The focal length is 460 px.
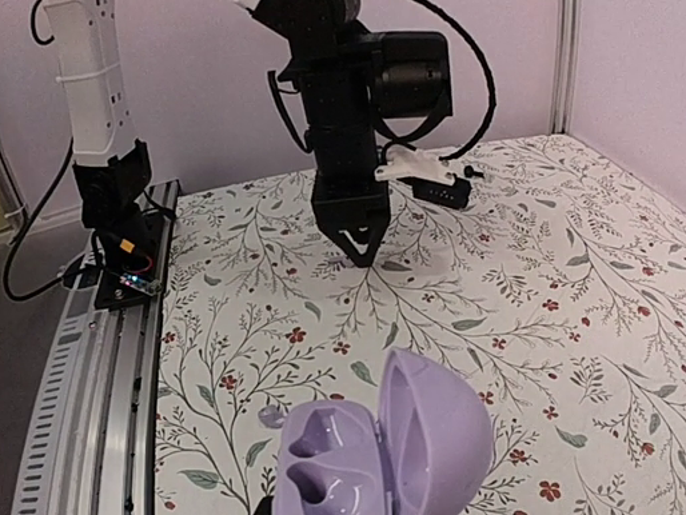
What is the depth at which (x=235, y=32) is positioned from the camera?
2.018 feet

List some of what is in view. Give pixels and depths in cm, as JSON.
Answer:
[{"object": "charging case", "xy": [328, 498], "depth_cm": 7.0}]

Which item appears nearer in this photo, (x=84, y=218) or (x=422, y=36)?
(x=422, y=36)

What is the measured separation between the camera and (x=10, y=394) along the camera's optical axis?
0.360 m

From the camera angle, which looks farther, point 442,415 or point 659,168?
point 659,168

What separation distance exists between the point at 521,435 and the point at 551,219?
0.323 m

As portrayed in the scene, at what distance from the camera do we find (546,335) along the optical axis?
38.3cm

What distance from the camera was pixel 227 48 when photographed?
24.64 inches

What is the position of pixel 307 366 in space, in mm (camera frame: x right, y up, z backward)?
(-30, -93, -381)

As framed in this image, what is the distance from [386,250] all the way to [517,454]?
274mm

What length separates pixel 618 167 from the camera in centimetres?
65.5

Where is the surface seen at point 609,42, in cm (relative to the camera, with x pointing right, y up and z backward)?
(45.4, 37.1, -62.7)

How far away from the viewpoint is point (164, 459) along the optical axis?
0.308 metres

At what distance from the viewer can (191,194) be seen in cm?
74.3

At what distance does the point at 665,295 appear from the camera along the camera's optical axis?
1.335ft

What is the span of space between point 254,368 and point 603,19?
0.768 meters

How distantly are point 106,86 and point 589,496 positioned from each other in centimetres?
53.9

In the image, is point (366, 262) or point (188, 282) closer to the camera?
point (366, 262)
